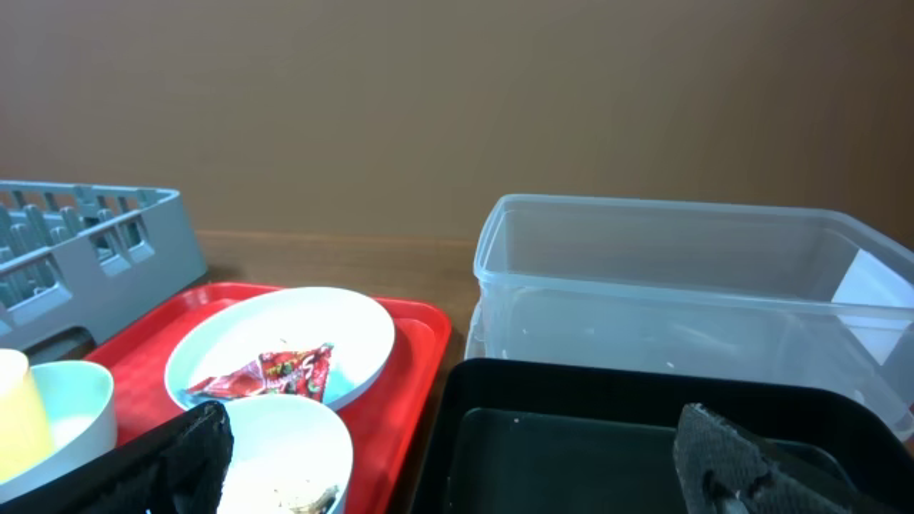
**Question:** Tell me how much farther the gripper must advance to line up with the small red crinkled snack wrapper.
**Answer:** 19.4 centimetres.

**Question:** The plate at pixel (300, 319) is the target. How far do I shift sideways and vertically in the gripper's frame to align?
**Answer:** Left by 15.3 centimetres, down by 17.6 centimetres.

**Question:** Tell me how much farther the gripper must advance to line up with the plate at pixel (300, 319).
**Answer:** 31.8 centimetres.

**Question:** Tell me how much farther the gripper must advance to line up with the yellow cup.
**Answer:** 11.9 centimetres.

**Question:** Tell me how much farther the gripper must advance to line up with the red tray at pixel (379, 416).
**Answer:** 19.1 centimetres.

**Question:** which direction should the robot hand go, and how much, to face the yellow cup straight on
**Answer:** Left by 24.2 centimetres, down by 13.4 centimetres.

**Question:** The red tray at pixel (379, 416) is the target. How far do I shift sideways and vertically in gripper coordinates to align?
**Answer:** Left by 5.6 centimetres, down by 18.0 centimetres.

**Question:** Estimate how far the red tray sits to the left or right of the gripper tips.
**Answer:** Left by 5.6 centimetres.

